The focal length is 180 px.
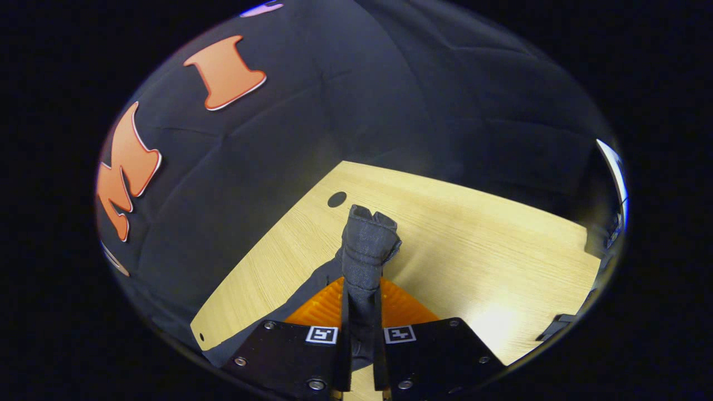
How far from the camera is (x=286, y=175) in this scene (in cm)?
46.0

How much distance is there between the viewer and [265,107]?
0.33 m

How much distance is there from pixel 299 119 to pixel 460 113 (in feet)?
1.78

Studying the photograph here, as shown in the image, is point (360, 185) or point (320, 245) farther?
point (360, 185)

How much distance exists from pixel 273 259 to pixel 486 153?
855 millimetres

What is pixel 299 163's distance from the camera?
472mm

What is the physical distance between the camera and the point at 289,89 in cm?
33.9

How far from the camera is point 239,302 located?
1.061 ft

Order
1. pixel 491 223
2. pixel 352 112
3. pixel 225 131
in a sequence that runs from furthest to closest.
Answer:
pixel 352 112 → pixel 225 131 → pixel 491 223

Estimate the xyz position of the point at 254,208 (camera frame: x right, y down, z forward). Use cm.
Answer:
(-28.1, 0.9, 43.0)

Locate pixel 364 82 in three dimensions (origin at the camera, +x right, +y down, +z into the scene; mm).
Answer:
(20, -424, 422)

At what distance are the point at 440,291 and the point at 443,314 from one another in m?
0.04

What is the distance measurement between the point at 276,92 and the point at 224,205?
0.35 meters

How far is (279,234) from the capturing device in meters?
0.45

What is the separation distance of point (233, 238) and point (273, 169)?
9.97 inches

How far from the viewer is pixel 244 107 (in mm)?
290

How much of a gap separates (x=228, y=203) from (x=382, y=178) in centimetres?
40.5

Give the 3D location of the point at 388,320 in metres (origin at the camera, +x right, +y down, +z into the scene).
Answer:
(0.017, 0.072, 0.078)

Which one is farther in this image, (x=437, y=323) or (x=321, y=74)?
(x=321, y=74)

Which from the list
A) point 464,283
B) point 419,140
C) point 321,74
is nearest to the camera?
point 464,283

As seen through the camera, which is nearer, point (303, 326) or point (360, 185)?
point (303, 326)

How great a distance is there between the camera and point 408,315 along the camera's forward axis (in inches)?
3.22

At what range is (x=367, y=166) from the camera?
0.51 meters
